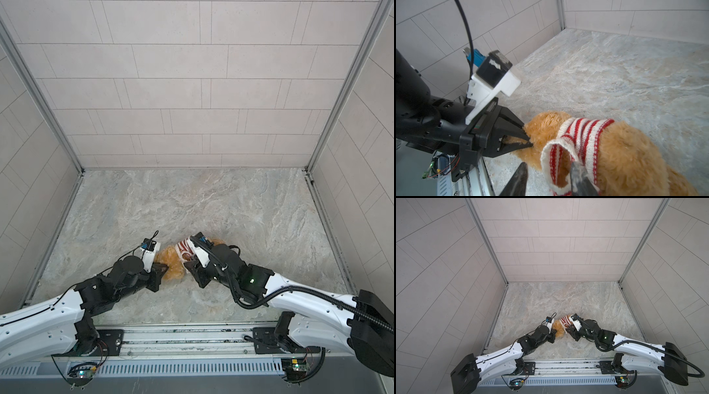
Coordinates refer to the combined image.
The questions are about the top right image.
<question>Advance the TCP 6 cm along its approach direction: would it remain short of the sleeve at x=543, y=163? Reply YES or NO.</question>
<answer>NO</answer>
